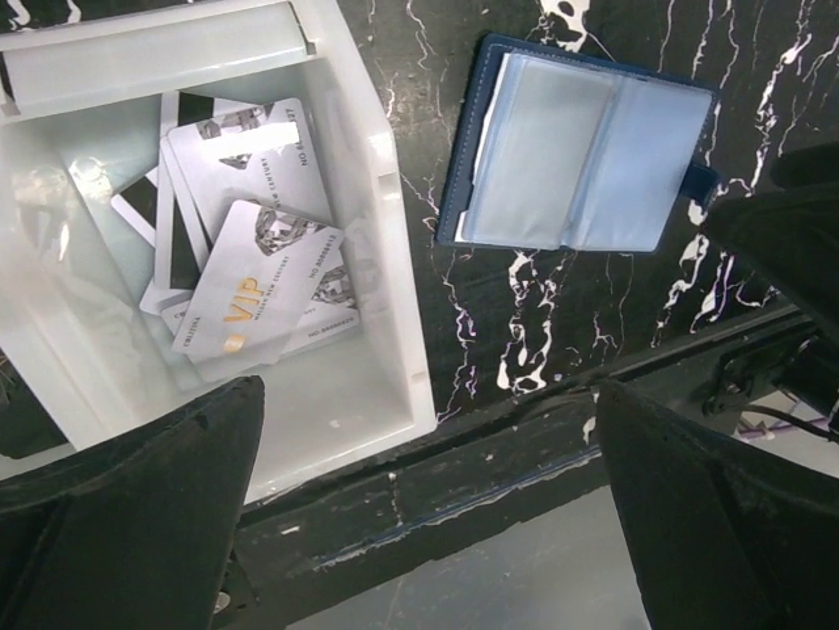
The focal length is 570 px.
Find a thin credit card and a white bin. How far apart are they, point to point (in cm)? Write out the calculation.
Thin credit card: pixel (273, 252), depth ≈ 25.5 cm
White bin: pixel (46, 261), depth ≈ 16.5 cm
Offset across the image ≈ 4.3 cm
Depth offset = 25.5 - 16.5 = 9.0 cm
Straight-line distance = sqrt(offset across the image^2 + depth offset^2) = sqrt(4.3^2 + 9.0^2) = 10.0 cm
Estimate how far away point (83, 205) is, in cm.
22.0
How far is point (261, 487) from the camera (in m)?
0.238
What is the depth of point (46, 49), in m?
0.171
